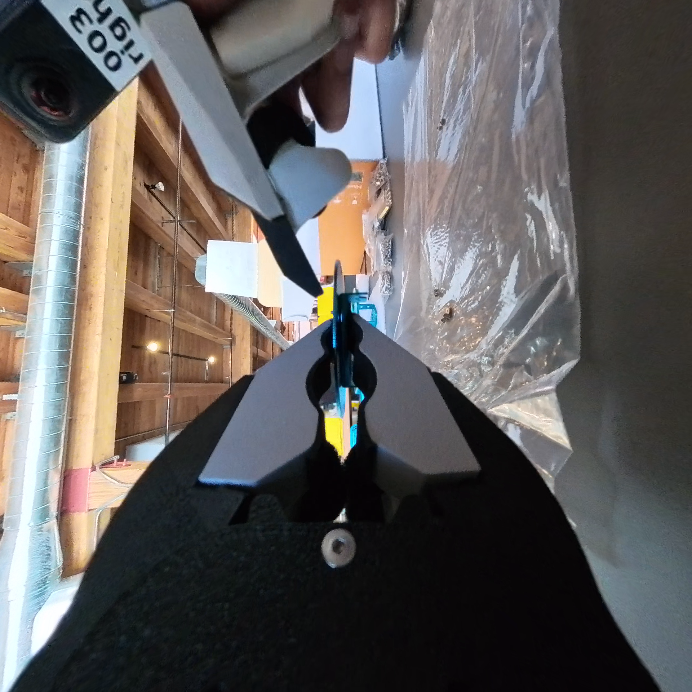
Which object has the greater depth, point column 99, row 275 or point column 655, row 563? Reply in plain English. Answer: Ranking point column 99, row 275 and point column 655, row 563 by depth, the farther comes out as point column 99, row 275.
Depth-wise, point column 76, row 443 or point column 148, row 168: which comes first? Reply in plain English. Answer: For point column 76, row 443 versus point column 148, row 168, closer to the camera is point column 76, row 443.
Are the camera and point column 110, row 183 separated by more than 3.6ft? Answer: Yes
